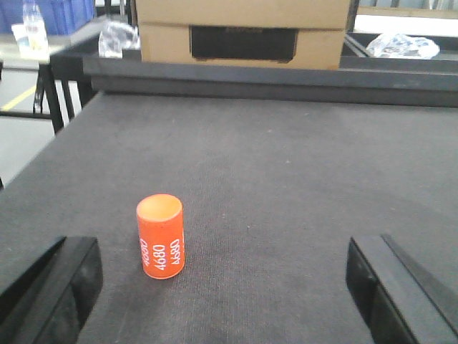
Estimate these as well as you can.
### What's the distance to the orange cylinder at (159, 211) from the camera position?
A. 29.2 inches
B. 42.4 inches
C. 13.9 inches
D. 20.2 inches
C

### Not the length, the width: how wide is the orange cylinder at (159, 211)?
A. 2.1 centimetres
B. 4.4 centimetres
B

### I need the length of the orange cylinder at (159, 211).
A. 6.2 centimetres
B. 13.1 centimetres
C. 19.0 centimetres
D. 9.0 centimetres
D

